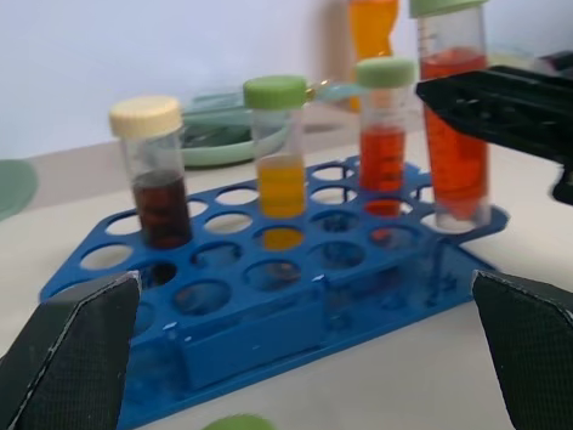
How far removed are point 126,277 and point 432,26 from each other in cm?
18.2

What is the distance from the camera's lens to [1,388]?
0.192ft

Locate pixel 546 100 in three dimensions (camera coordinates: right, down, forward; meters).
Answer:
(0.098, -0.043, 0.190)

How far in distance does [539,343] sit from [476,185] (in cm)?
17.5

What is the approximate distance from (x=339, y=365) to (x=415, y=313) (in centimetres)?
5.7

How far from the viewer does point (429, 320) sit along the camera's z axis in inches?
10.78

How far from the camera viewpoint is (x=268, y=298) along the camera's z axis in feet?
0.72

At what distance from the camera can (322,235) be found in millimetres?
261

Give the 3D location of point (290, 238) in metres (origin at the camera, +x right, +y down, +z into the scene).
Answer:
(0.002, 0.013, 0.264)

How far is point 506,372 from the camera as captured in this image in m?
0.09

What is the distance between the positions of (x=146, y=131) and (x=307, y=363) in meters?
0.14

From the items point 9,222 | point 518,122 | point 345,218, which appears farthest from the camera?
point 9,222

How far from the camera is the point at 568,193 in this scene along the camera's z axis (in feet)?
0.66

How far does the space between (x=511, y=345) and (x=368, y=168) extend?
0.22 meters

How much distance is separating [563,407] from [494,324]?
0.02 meters

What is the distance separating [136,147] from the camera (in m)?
0.23

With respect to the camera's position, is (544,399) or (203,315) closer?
(544,399)

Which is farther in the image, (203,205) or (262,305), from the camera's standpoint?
(203,205)

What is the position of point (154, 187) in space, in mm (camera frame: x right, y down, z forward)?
(-66, -14, 240)

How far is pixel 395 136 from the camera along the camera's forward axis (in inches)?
11.28

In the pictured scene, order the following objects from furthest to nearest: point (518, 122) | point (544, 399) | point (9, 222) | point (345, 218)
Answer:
point (9, 222) → point (345, 218) → point (518, 122) → point (544, 399)

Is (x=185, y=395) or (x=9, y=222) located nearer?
(x=185, y=395)

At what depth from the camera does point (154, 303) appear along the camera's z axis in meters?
0.21
